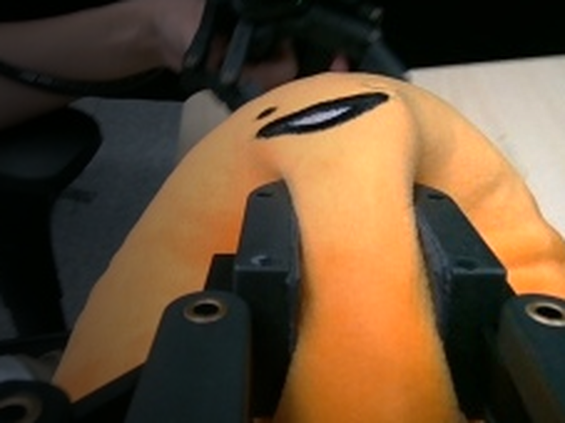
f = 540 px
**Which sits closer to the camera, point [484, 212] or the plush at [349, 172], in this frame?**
the plush at [349, 172]

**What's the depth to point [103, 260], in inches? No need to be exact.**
51 inches

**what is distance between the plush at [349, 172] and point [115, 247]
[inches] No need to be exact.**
51 inches

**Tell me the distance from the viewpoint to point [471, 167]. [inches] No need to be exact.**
5 inches

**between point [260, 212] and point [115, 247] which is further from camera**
point [115, 247]

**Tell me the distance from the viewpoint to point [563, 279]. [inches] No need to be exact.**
4 inches

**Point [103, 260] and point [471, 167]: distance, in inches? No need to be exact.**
50 inches

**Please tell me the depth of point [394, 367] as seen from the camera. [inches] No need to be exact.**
3 inches

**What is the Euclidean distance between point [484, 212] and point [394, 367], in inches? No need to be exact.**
2 inches

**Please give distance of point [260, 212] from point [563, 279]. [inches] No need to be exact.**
3 inches

